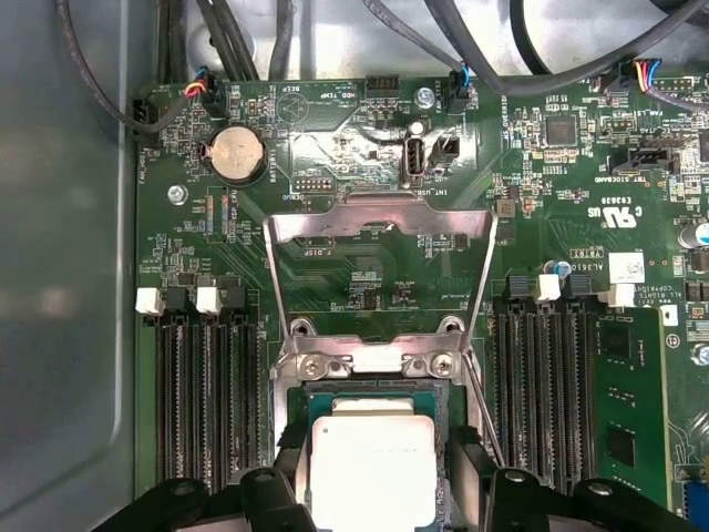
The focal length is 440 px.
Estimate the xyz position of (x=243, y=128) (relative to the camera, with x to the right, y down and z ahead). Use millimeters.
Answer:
(-40, -53, 162)

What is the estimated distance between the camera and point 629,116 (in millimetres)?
166

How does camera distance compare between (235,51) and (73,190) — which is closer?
(73,190)

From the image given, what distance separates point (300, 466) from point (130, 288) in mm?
91

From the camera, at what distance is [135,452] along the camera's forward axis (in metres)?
0.160

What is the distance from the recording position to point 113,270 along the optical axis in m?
0.155

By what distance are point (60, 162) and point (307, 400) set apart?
4.28 inches

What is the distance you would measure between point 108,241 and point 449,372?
12.8 centimetres

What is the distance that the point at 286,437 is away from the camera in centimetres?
14.1

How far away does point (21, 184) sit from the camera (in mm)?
113

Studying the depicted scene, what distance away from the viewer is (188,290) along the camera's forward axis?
0.164 meters

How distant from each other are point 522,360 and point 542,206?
0.190 feet

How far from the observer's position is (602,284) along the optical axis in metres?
0.163

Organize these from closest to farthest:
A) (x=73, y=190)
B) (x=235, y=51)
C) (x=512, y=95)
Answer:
1. (x=73, y=190)
2. (x=512, y=95)
3. (x=235, y=51)

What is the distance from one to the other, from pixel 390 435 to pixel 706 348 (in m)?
0.120

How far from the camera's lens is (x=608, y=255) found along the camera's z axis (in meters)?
0.163

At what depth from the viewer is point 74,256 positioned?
135 mm

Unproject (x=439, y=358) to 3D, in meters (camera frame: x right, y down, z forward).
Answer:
(0.031, 0.031, 0.156)

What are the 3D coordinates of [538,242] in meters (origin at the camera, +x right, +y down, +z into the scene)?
(0.070, -0.011, 0.164)

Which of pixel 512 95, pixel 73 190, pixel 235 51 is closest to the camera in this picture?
pixel 73 190

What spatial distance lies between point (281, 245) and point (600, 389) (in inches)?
4.89

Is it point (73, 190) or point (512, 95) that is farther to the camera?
point (512, 95)

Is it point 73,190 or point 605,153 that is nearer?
point 73,190
